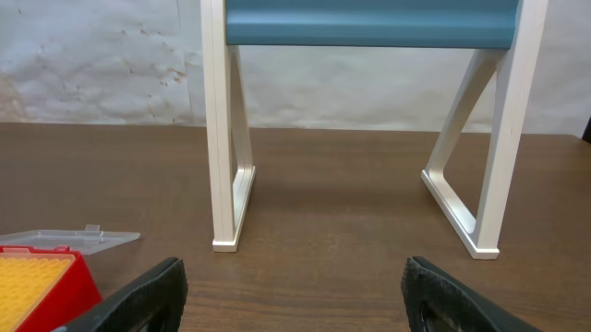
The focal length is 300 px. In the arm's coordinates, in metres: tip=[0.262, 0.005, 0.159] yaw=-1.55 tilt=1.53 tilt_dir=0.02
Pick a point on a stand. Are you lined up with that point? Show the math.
Stand: at (370, 22)
Going straight down, the gripper lands: below the picture
Offset right in the picture ≈ 0.062 m
Offset up in the picture ≈ 0.227 m
Picture right, in the arm's axes = (cos(yaw), sin(yaw)) = (cos(-1.55), sin(-1.55)) = (0.021, -1.000)
Picture up, in the arm's axes = (-sin(yaw), cos(yaw)) = (1.000, 0.021)
Move = offset right · picture right + offset up · picture up = 0.062 · (0.021, -1.000) + 0.227 · (1.000, 0.021) = (0.228, -0.057) m
Target = tip + move = (0.262, 0.005) + (0.228, -0.057) = (0.490, -0.052) m
Length of the move = √(0.228² + (-0.057)²) = 0.235 m
Lined up (within 0.02 m)? 0.235 ≥ 0.02, so no
